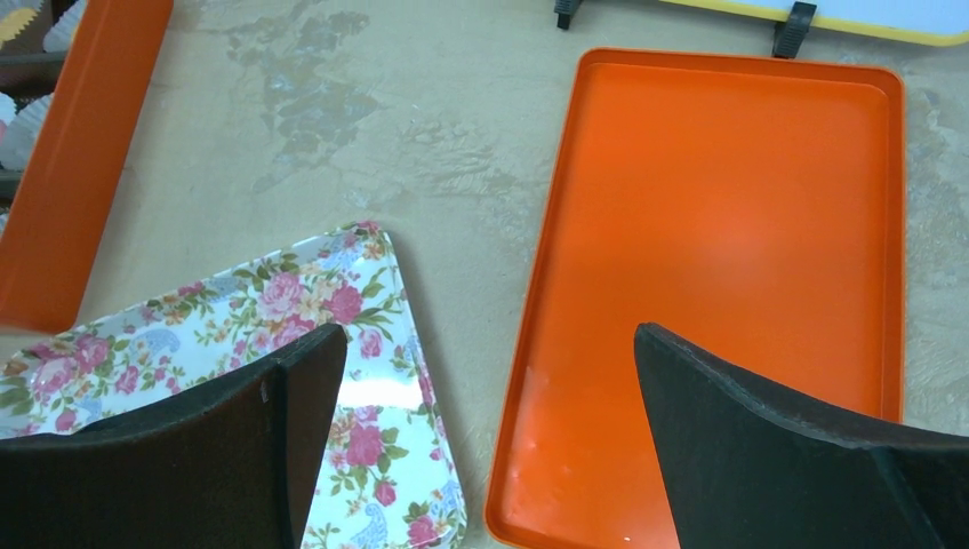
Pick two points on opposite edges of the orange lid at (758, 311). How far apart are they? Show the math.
Physical span ≈ 20.8 cm
Endpoints: (525, 295), (904, 321)
Span in pixels = √((904 − 525)² + (321 − 295)²) = 380 px
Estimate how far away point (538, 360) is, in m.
0.300
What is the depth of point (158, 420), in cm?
7.7
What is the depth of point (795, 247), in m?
0.295
